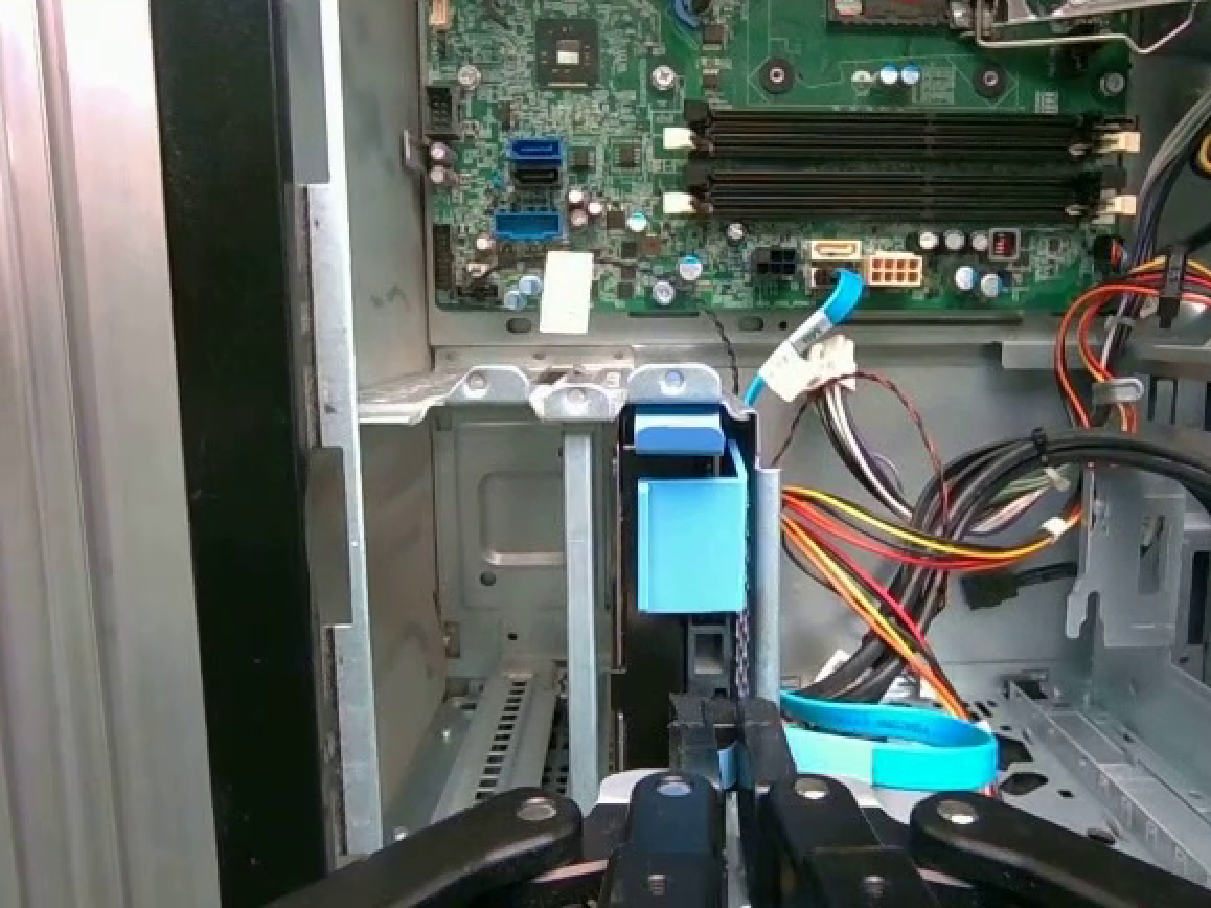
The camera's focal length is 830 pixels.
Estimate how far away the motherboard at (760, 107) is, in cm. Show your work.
Physical span ≈ 24.1 cm
Edge pixels: (425, 107), (1124, 107)
Apparent span = 1124 - 425 = 699 px
Distance = focal length × physical span / apparent span = 830 × 24.1 / 699 = 28.6 cm
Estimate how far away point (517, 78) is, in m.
0.277
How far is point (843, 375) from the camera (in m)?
0.279
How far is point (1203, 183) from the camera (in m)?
0.300
